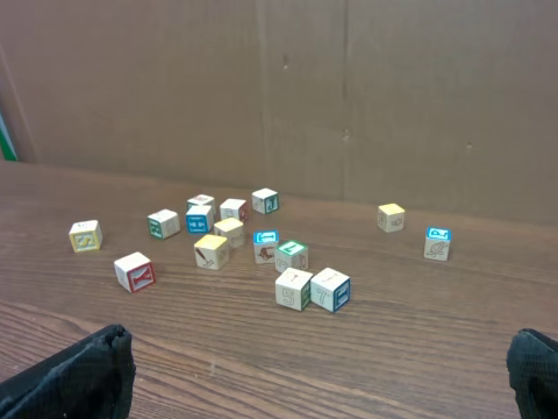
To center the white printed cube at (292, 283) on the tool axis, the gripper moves 4 cm left and 16 cm down.
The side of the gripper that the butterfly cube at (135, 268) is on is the left.
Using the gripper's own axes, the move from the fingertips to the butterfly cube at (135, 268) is 22 cm left, 16 cm down and 28 cm forward.
